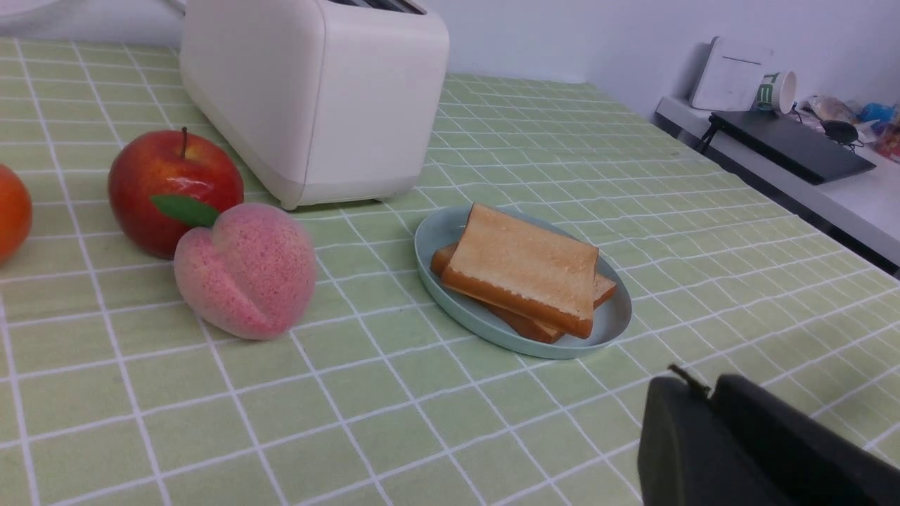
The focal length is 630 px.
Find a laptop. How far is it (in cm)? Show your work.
Position in the image: (795, 144)
Edges: (730, 112), (848, 176)
Span in the image = √((848 − 730)² + (176 − 112)²) = 134 px
Real span ≈ 24.5 cm
Distance = focal length × real span ÷ span in the image = 630 × 24.5 ÷ 134 = 115.2 cm
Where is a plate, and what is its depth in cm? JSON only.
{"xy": [436, 239], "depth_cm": 53.6}
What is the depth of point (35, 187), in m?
0.438
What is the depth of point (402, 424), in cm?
36.9
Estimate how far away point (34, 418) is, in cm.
30.1
